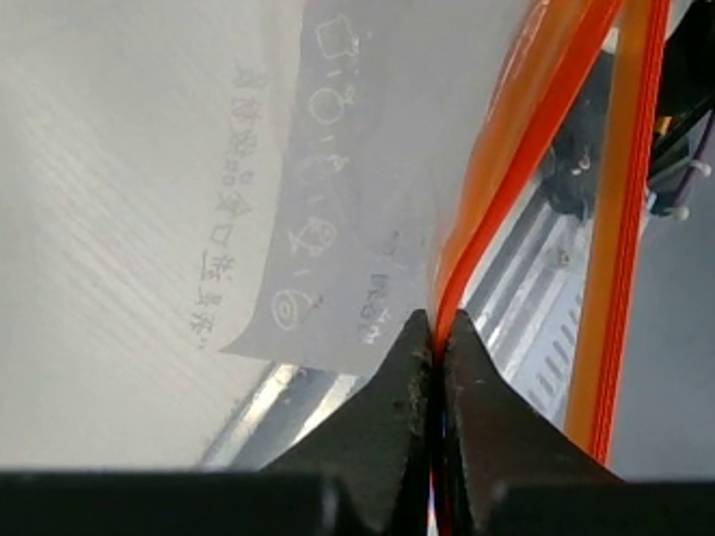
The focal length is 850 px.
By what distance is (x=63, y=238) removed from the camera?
11.75 inches

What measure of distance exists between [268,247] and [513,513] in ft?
1.03

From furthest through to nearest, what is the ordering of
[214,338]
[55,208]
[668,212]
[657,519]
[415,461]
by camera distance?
[668,212] > [214,338] > [55,208] > [415,461] > [657,519]

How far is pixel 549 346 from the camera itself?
456 millimetres

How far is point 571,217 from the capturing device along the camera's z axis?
474mm

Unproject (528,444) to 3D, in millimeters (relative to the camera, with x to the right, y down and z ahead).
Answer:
(18, 19, 89)

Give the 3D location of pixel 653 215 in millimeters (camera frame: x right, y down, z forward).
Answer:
(193, -34, 532)

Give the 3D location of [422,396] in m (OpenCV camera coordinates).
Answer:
(0.008, 0.016, 0.106)

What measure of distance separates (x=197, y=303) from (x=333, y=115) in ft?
0.34

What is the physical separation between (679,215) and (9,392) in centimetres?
42.1

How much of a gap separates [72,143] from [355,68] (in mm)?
129

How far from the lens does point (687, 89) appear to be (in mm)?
444

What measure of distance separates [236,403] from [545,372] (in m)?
0.19

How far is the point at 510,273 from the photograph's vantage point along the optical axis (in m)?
0.44

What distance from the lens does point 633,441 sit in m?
0.51

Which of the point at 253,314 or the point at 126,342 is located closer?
the point at 126,342

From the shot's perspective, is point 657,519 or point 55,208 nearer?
point 657,519

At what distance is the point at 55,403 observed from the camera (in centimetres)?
29.5

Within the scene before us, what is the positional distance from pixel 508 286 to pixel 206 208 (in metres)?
0.18

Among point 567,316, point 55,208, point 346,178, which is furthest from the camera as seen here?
point 567,316

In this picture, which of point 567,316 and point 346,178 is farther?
point 567,316

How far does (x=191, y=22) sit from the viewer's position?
331 millimetres

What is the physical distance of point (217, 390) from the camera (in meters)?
0.33
